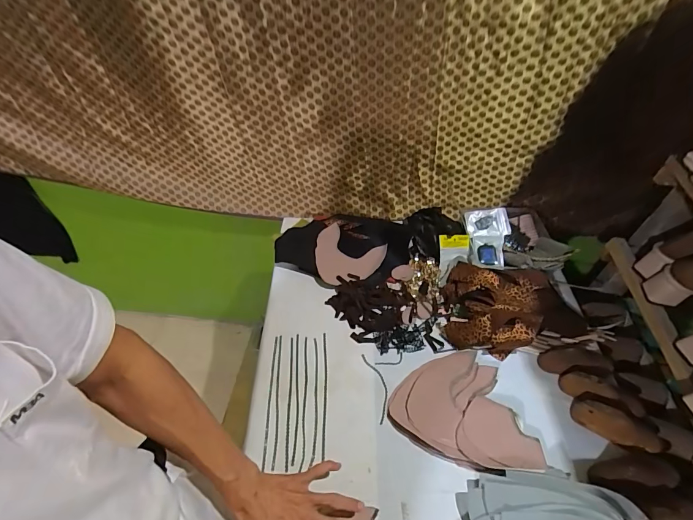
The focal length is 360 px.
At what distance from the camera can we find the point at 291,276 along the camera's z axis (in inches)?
32.60

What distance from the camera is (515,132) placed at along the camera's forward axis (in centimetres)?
83.6

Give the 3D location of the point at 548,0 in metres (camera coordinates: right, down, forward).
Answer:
(0.356, -0.457, 0.631)

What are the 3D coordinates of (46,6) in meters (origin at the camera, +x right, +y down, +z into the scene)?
(-0.614, -0.519, 0.734)

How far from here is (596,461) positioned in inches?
23.26

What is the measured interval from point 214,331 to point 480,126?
1354 mm

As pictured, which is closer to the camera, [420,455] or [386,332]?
[420,455]

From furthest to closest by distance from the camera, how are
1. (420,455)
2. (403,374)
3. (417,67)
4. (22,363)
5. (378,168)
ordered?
(378,168) > (417,67) > (403,374) > (420,455) > (22,363)

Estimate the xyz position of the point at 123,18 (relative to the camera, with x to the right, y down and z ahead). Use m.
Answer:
(-0.446, -0.482, 0.716)

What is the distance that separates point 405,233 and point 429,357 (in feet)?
0.997

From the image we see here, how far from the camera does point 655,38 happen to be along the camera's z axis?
2.132 ft

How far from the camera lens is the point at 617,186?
88.3cm

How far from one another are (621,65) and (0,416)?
98.7 cm

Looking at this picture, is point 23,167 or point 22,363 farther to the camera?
point 23,167

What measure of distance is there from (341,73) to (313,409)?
0.690 metres

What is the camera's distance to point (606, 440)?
24.20 inches

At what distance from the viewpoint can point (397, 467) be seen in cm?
58.1

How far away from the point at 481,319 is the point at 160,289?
1.315 metres

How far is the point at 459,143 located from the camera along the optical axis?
2.864 ft

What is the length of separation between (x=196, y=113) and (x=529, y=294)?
0.856 m

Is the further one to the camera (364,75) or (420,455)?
(364,75)

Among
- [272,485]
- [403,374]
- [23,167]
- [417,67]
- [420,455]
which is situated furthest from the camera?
[23,167]

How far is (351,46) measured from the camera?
731 mm
